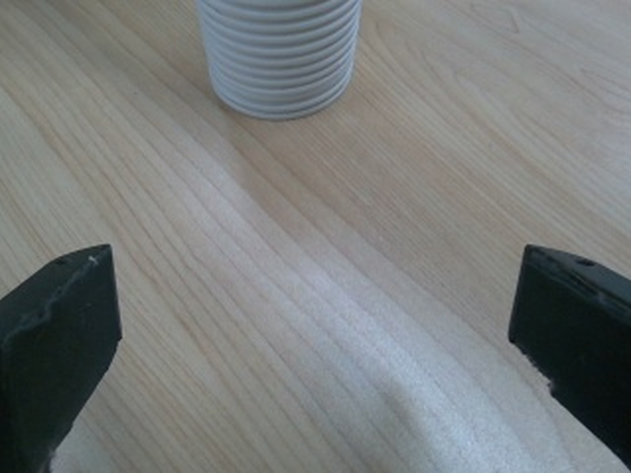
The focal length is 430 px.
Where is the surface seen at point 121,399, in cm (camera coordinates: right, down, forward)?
(-6.8, 5.7, 14.3)

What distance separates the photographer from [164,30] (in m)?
0.23

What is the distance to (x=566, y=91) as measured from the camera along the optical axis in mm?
218

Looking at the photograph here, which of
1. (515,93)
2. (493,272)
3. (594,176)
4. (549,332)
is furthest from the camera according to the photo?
(515,93)

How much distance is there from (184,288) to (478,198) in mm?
127

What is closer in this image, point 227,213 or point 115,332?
point 115,332

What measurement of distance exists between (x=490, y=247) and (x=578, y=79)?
4.37 inches

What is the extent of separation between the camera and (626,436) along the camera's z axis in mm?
70

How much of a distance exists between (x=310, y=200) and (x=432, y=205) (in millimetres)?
51

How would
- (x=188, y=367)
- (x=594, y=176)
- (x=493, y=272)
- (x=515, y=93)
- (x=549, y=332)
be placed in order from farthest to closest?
1. (x=515, y=93)
2. (x=594, y=176)
3. (x=493, y=272)
4. (x=188, y=367)
5. (x=549, y=332)

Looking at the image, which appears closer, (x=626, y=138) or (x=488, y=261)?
(x=488, y=261)

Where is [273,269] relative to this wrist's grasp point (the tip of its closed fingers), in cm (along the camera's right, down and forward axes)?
(-1.5, 0.6, 5.6)

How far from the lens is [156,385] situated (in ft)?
0.48

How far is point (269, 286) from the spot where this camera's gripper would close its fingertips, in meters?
0.06

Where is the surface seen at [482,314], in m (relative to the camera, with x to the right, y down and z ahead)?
(0.061, 0.029, 0.163)

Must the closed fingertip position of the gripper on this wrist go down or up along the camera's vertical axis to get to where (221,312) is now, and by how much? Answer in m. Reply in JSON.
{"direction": "down", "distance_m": 0.022}

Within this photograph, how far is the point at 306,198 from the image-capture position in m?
0.18

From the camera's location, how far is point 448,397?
0.489ft

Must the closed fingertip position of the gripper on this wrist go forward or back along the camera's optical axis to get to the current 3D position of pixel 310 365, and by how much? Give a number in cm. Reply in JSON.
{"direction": "forward", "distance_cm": 3.9}

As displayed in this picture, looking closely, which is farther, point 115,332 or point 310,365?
point 310,365

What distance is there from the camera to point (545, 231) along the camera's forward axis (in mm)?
181

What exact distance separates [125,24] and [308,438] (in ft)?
0.78

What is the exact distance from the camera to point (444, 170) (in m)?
0.19

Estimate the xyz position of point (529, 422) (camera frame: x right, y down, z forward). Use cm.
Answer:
(7.0, 6.1, 14.7)

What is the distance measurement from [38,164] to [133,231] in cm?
6.3

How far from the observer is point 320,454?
139mm

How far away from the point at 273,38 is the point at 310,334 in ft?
0.37
